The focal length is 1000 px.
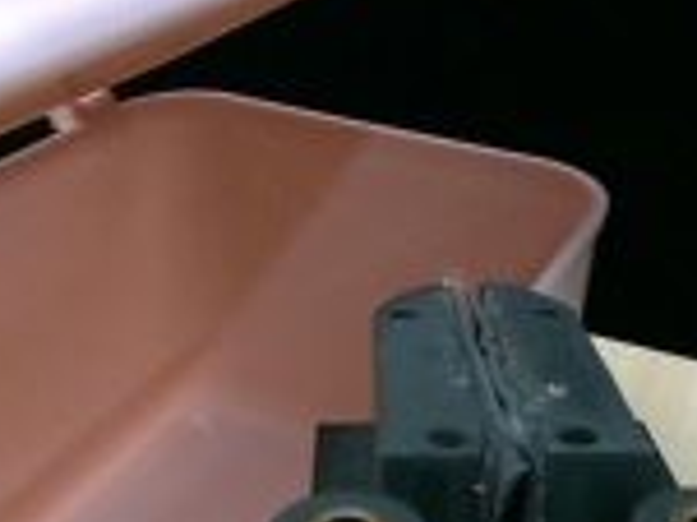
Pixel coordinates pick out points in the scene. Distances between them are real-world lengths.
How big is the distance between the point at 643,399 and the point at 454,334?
32.3 centimetres

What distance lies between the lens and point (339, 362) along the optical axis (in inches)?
14.15

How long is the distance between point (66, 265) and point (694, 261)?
0.604 m

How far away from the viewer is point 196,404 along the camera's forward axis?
381 mm

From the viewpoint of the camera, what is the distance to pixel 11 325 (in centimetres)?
29.7

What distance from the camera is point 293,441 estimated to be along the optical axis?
37.3cm

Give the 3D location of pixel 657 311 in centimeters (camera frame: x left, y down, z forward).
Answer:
(-25.8, 4.3, 82.2)

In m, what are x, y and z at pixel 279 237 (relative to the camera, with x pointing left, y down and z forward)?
(0.023, -0.008, 0.346)

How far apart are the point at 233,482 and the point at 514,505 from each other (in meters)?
0.287

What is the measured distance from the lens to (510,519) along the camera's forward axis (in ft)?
0.253

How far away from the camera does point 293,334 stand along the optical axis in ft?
1.193

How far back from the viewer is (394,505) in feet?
0.227

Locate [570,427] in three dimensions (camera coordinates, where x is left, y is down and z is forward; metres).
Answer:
(-0.017, 0.013, 0.077)

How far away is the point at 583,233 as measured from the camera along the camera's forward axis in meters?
0.252

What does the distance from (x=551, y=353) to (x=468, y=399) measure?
0.041 feet

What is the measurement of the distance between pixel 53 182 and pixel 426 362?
233mm

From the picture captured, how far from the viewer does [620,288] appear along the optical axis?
0.823m
